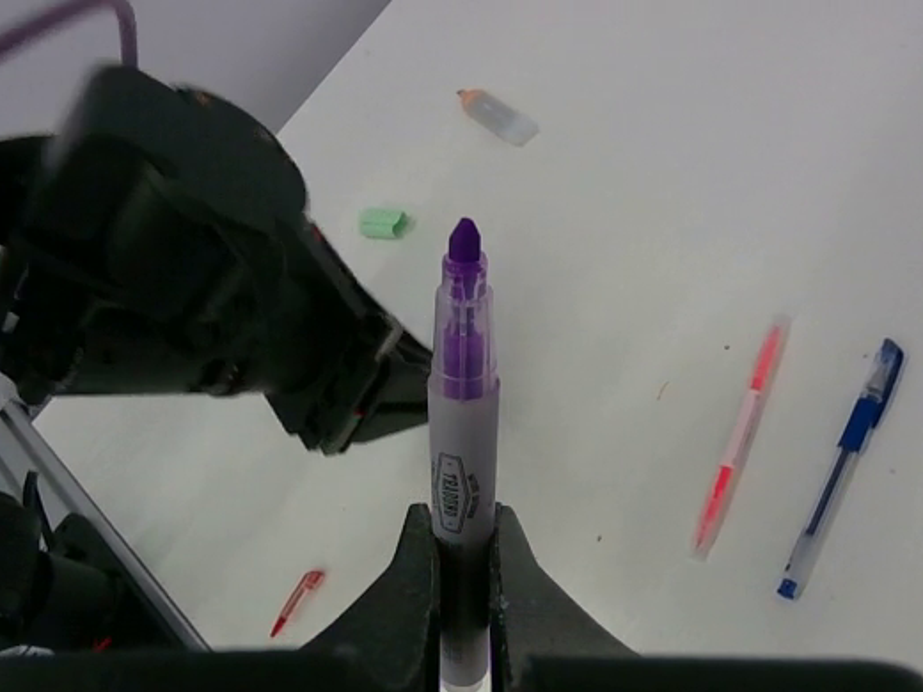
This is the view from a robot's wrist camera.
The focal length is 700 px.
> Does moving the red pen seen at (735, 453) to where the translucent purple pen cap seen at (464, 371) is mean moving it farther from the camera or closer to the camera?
closer
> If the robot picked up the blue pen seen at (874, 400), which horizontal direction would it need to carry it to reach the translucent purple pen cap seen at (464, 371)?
left
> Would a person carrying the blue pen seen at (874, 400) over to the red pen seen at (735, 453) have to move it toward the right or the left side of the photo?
left
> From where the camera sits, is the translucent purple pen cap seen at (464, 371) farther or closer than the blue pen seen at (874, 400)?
closer
